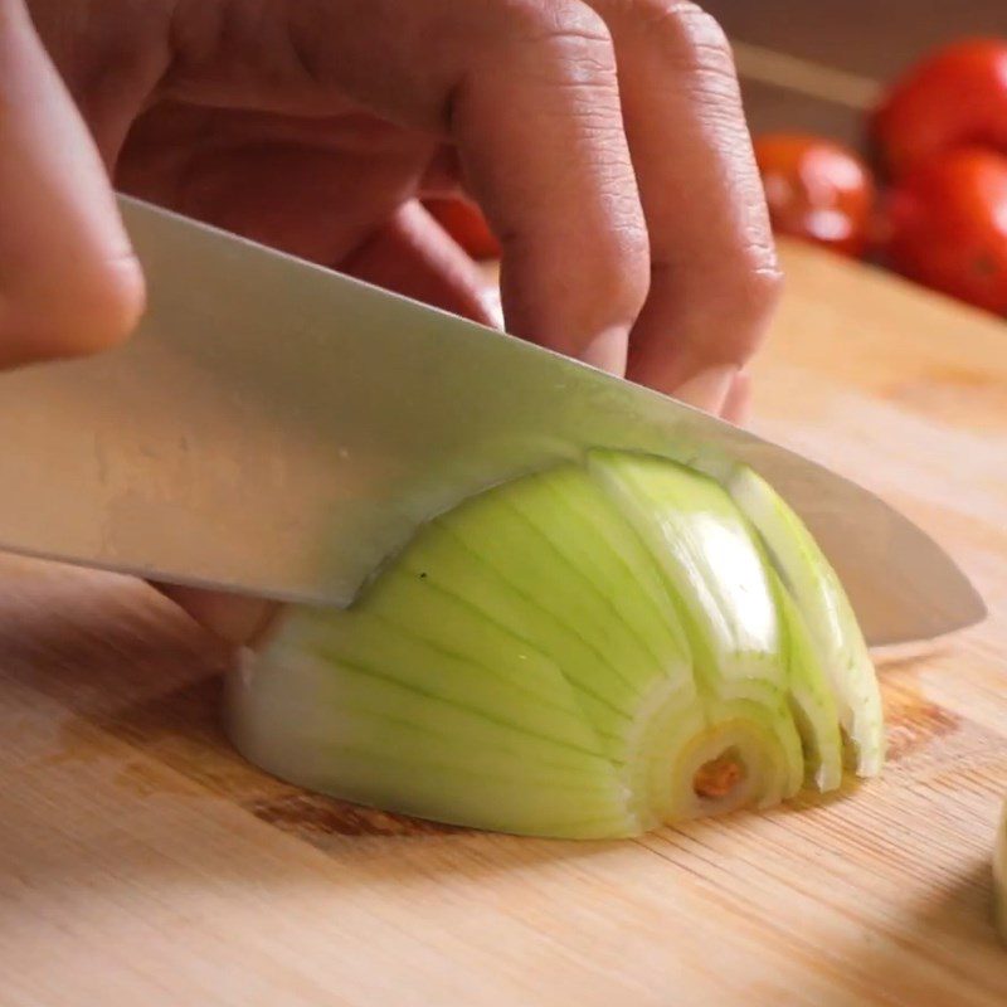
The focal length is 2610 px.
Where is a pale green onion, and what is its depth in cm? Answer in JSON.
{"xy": [577, 663], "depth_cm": 32.6}
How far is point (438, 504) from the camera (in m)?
0.337
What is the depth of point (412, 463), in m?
0.334
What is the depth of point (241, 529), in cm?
33.0
